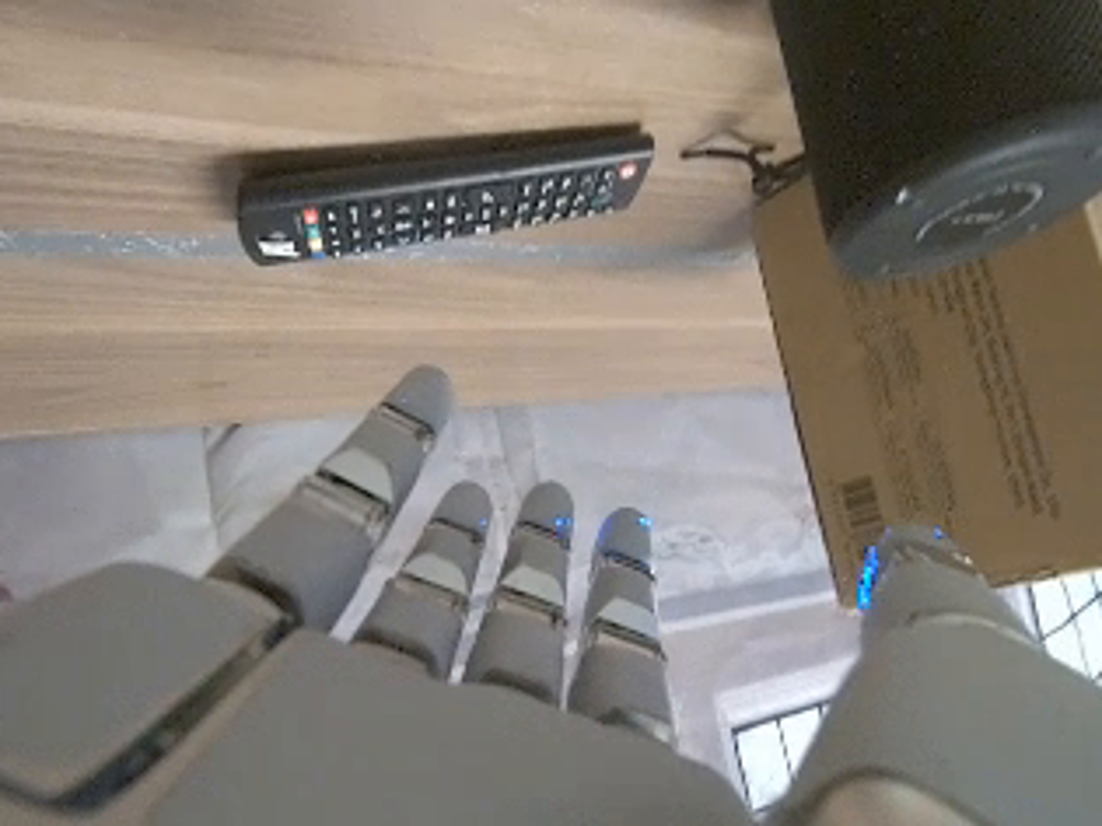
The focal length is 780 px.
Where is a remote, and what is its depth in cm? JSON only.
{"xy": [449, 197], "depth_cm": 31.0}
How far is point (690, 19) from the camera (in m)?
0.27
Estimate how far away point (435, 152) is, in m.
0.31
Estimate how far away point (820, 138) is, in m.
0.22
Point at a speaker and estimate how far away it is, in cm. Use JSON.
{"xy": [939, 40], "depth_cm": 19.7}
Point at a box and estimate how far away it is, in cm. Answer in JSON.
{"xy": [991, 390], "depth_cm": 33.8}
